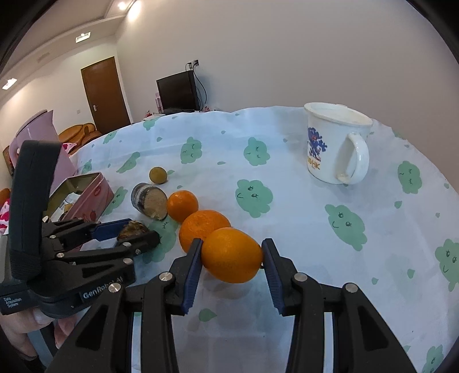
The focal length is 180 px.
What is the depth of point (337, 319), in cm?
5.6
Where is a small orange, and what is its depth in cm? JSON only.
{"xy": [201, 223], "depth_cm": 14.5}
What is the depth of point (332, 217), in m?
0.175
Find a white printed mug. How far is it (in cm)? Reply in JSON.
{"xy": [338, 131], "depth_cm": 16.5}
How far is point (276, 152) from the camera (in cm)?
28.9
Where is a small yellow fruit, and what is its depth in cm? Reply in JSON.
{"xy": [158, 175], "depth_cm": 25.0}
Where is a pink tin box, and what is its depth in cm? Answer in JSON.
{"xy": [83, 196], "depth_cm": 18.6}
